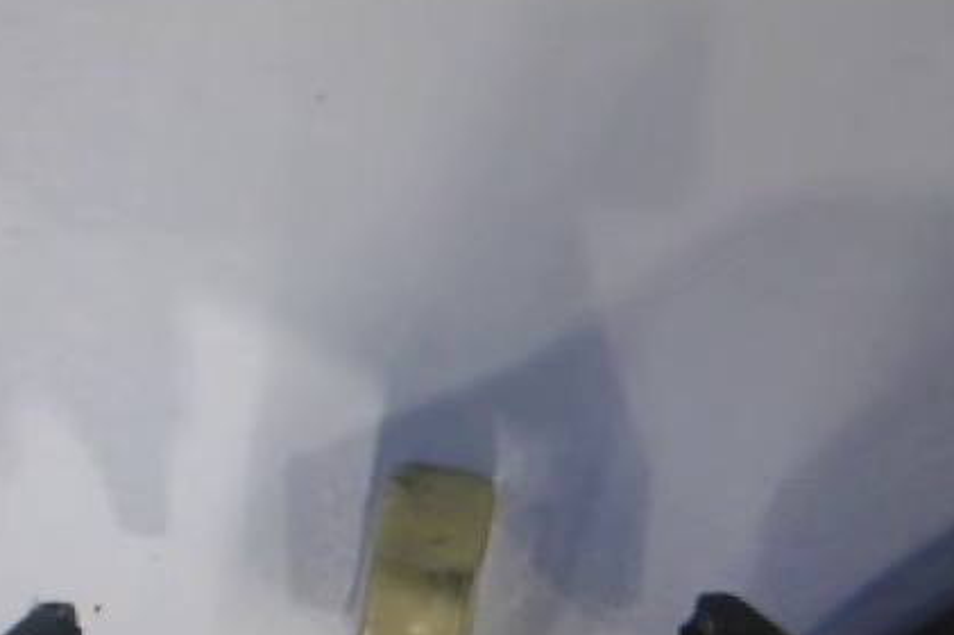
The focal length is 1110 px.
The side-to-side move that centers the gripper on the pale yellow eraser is 0.4 cm to the right.
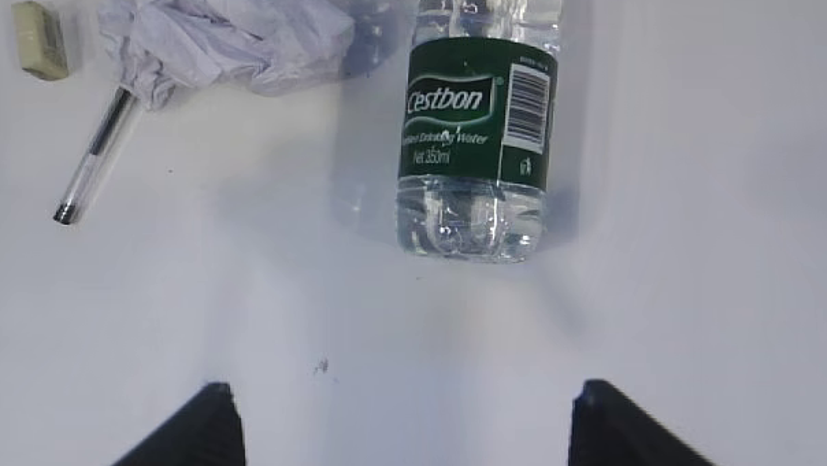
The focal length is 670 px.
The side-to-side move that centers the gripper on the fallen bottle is 3.2 cm to the right.
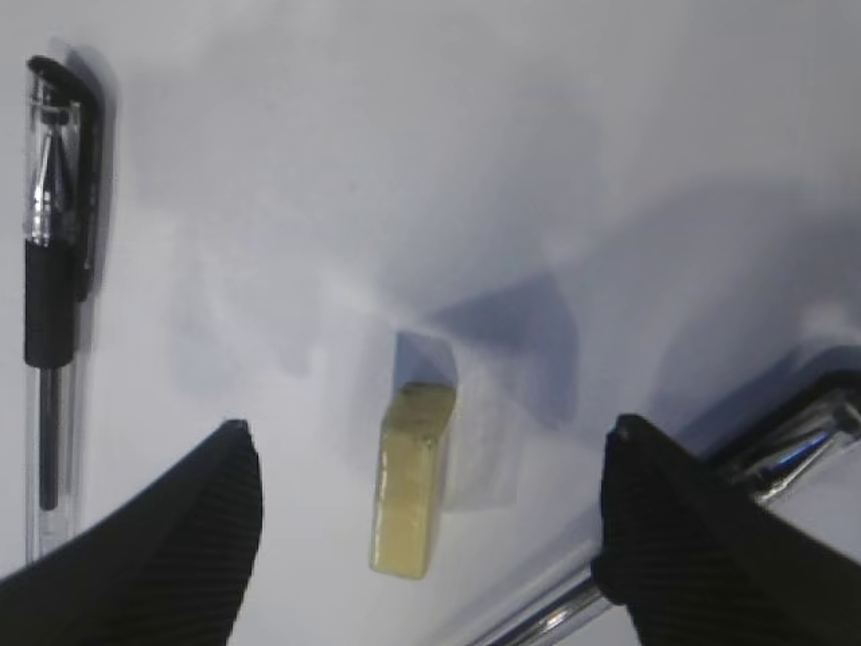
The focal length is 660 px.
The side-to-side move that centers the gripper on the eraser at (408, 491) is 0.4 cm to the left.
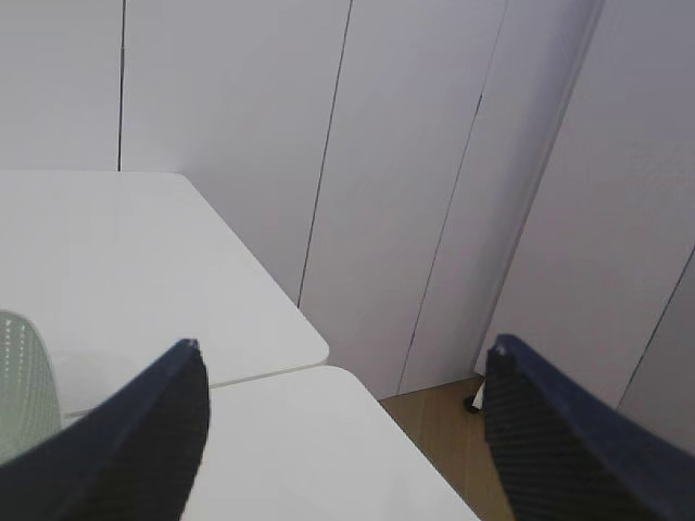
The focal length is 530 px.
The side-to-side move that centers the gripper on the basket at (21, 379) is 22.0 cm to the left.
